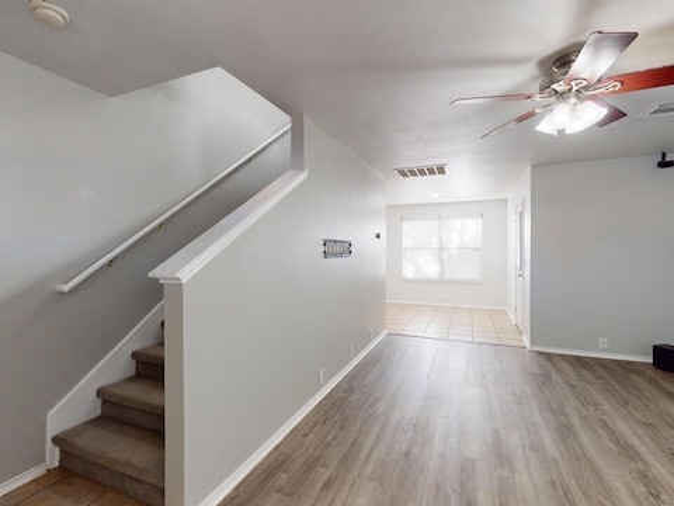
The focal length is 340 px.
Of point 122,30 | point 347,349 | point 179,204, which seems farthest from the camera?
point 347,349

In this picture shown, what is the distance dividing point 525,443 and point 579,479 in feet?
1.31

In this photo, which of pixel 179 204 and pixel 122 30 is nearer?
pixel 122 30

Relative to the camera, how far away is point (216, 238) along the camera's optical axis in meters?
1.86

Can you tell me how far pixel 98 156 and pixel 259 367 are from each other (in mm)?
1782

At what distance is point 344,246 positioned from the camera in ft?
11.8

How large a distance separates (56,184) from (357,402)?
2804mm

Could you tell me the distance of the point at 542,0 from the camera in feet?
4.88

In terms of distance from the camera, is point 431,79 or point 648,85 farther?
point 431,79

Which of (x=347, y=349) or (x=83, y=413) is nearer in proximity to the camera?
(x=83, y=413)

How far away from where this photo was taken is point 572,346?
450cm

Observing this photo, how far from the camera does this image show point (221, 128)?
3.40m

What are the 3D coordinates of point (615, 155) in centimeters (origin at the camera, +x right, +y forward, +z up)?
(330, 416, 116)

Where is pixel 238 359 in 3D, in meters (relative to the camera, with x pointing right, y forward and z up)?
(-0.60, 2.00, -0.63)

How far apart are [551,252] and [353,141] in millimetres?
3082

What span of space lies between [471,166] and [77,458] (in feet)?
15.8

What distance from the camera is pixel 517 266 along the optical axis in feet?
19.9

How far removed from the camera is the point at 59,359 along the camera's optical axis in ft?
6.83

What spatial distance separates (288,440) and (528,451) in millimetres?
1653

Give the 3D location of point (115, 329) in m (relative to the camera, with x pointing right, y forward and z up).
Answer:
(-1.62, 2.42, -0.56)

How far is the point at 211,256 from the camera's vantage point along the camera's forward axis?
1.78 m

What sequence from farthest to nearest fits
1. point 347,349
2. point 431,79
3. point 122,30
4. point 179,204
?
point 347,349
point 179,204
point 431,79
point 122,30

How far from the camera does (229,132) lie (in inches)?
138
